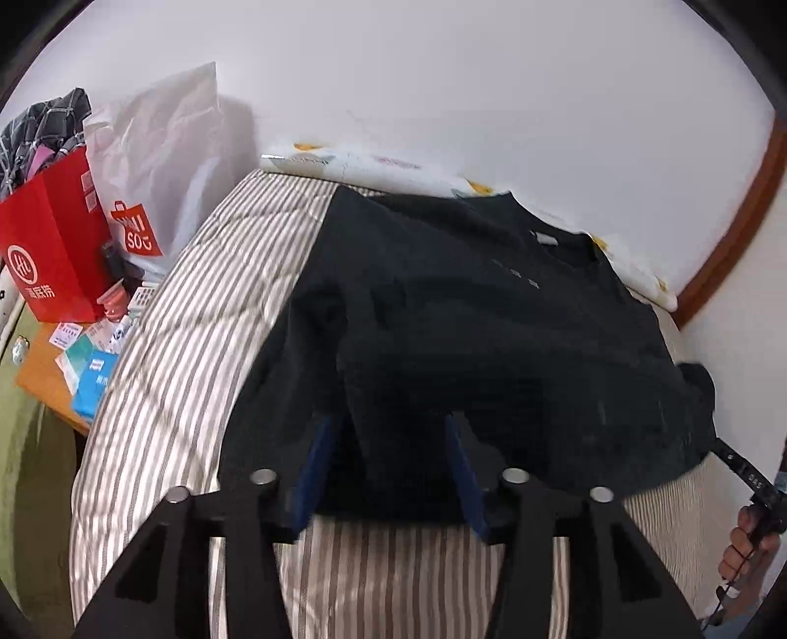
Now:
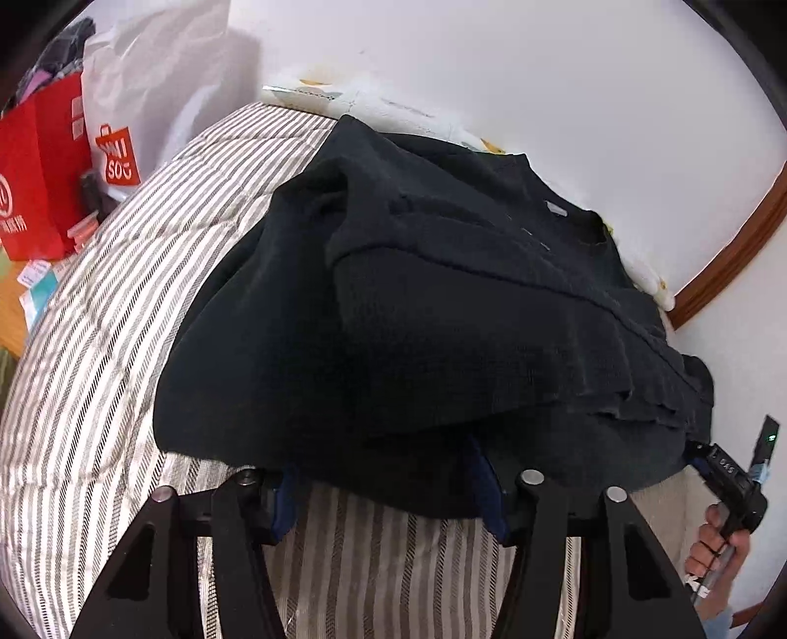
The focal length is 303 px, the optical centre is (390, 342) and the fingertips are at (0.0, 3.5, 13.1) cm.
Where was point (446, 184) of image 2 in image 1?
[439, 247]
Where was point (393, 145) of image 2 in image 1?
[387, 212]
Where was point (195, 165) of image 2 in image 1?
[214, 251]
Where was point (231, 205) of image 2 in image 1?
[254, 291]
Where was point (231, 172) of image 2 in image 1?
[248, 256]
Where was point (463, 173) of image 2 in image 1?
[455, 226]
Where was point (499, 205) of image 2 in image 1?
[491, 251]
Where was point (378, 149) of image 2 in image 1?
[374, 222]
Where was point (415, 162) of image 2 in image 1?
[409, 229]
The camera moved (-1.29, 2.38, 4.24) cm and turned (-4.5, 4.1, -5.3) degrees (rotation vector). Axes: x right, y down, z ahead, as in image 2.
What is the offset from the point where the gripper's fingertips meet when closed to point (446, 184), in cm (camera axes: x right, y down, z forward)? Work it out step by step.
In image 1: (439, 247)
Lens distortion: too large to triangulate
Depth ≈ 24.0 cm
Right of the camera ≈ 5.0 cm
Down from the camera ≈ -14.1 cm
Offset = (right, down, depth) - fingertips = (5.0, -14.1, 24.0) - (0.0, 3.5, 13.1) = (5.0, -17.6, 10.9) cm
Between the fingers? no
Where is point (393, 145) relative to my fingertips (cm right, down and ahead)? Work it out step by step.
In image 1: (387, 212)
Lens distortion: too large to triangulate
Depth ≈ 22.8 cm
Right of the camera ≈ 0.3 cm
Down from the camera ≈ -17.5 cm
Offset = (right, down, depth) - fingertips = (0.3, -17.5, 22.8) - (0.0, 3.5, 13.1) = (0.3, -21.0, 9.7) cm
Between the fingers? no
